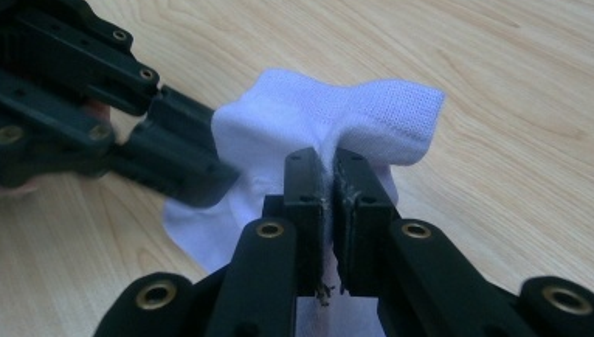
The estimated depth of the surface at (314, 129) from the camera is 4.2 in.
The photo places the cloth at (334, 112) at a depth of 4.2 in.
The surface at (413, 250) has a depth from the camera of 2.6 in.
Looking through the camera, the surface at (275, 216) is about 3.2 in away.
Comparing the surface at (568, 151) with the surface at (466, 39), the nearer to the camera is the surface at (568, 151).
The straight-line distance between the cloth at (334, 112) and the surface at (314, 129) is 0.3 in.
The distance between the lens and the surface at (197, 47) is 9.8 in.
